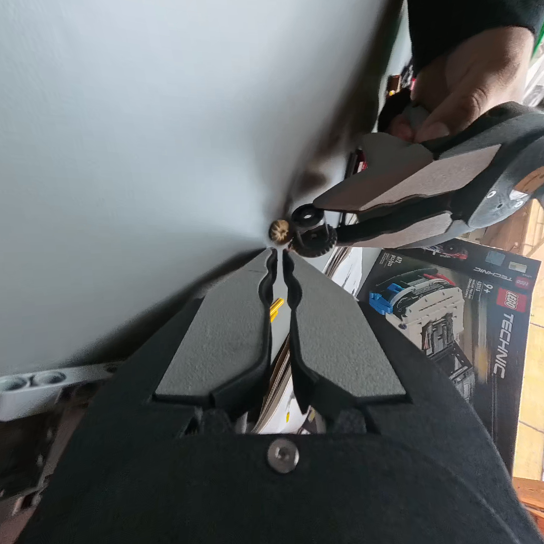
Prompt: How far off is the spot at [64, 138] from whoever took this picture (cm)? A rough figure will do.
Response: 6

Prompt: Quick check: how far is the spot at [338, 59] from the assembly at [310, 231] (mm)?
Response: 95

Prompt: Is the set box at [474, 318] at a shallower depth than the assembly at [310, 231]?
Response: no

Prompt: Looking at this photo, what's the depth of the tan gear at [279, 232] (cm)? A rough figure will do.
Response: 15

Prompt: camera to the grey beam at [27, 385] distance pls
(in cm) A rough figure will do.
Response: 7

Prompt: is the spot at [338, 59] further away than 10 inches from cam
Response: no

